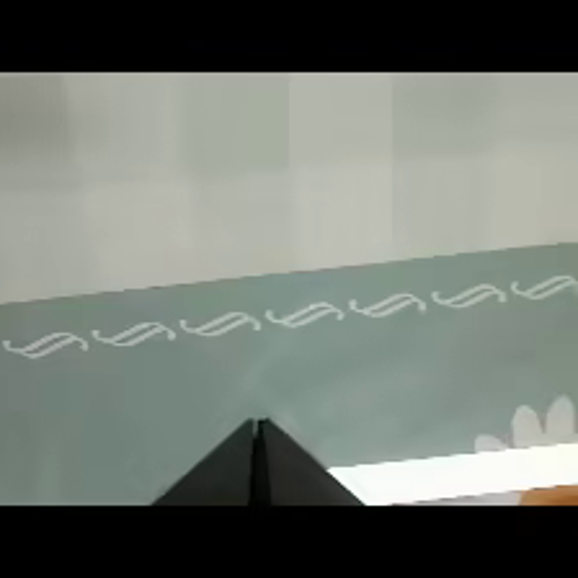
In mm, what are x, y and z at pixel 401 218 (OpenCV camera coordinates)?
(66, -45, 258)

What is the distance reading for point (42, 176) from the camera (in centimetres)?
23.4

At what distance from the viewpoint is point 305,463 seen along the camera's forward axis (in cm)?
15.5

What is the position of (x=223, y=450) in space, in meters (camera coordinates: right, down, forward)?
(-0.008, 0.036, 0.165)

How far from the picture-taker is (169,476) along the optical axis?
0.286 meters

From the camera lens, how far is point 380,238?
26.0 cm

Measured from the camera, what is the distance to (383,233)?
0.260 m

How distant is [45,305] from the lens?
254mm

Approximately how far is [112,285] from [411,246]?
0.132m

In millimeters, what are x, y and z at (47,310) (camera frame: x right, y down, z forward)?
(-88, -4, 255)

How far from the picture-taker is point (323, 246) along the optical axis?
0.846ft

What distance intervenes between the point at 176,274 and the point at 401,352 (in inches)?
4.41

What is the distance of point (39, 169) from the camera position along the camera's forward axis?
0.233 metres

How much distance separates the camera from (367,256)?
0.263 m
